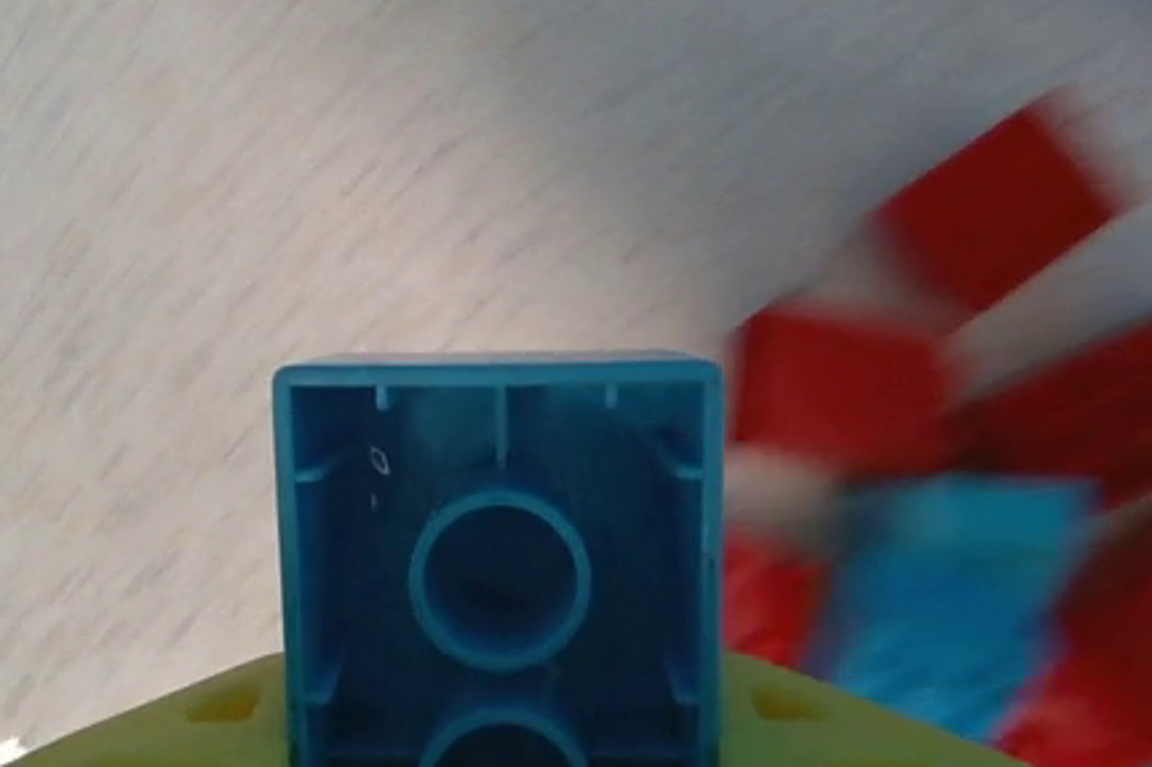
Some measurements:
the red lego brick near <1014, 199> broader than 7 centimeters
No.
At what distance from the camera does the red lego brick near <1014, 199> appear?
22.6 centimeters.
